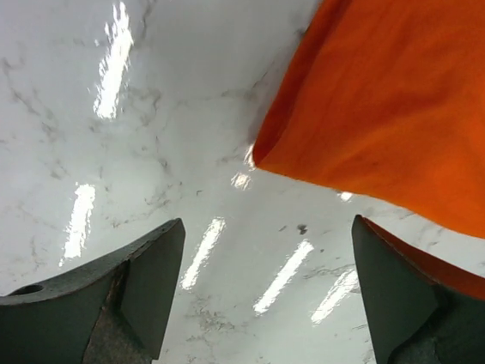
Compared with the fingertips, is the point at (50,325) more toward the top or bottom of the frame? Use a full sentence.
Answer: The point at (50,325) is nearer the bottom of the frame than the fingertips.
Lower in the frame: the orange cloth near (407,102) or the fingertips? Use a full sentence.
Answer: In the frame, the fingertips appear lower than the orange cloth near (407,102).
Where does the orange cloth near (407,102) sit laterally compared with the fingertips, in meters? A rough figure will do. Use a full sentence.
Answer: Taken left-right from the claw, the orange cloth near (407,102) is located 0.07 meters to the right.
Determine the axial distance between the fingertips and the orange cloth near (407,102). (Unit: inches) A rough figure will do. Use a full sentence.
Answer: The forward distance from the fingertips along the tool axis to the orange cloth near (407,102) is 2 inches.
